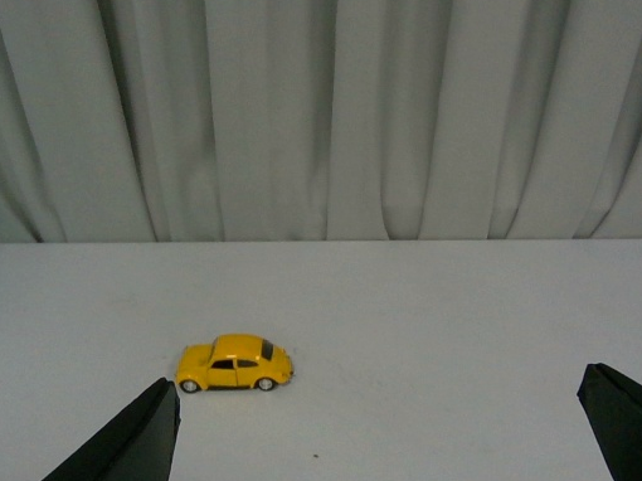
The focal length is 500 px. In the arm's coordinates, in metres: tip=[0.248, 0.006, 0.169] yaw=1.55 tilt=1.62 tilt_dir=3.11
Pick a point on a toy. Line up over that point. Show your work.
Toy: pixel (239, 360)
Spot straight below the gripper: below the picture
Gap right in the picture ≈ -0.079 m
Gap up in the picture ≈ 0.269 m
Picture right, in the arm's axes = (cos(yaw), sin(yaw)) = (cos(1.55), sin(1.55)) = (0.021, 1.000)
Picture up, in the arm's axes = (-sin(yaw), cos(yaw)) = (-1.000, 0.021)
Move = gap right · picture right + gap up · picture up = -0.079 · (0.021, 1.000) + 0.269 · (-1.000, 0.021) = (-0.271, -0.073) m
New position = tip + move = (0.248, 0.006) + (-0.271, -0.073) = (-0.023, -0.067) m
Length of the move = √((-0.271)² + (-0.073)²) = 0.281 m
Lined up to begin with (within 0.02 m)? 0.281 ≥ 0.02, so no
